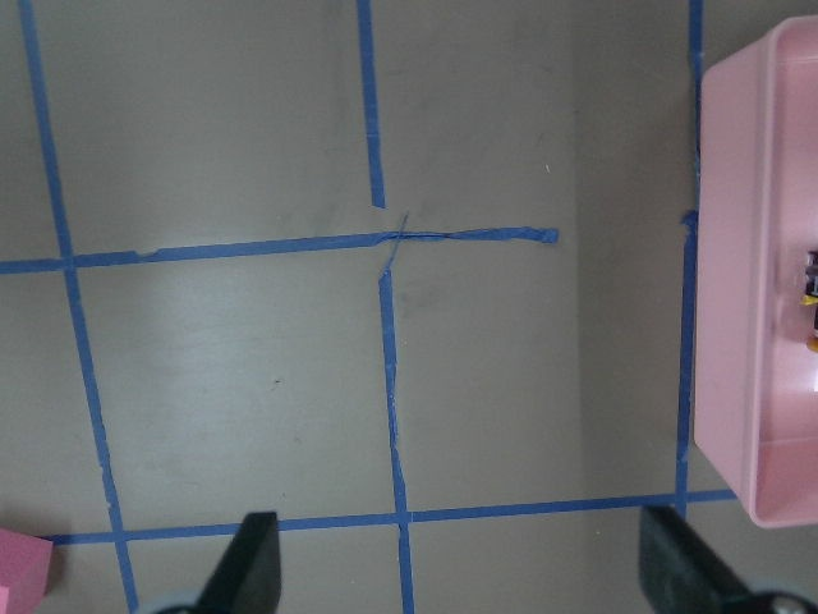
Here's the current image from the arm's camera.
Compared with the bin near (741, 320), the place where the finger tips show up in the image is lower.
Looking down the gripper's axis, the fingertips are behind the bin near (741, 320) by 23 cm.
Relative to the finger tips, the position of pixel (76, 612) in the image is lower.
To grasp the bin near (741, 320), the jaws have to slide right.
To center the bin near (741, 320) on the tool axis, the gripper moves 20 cm to the right and 3 cm up.
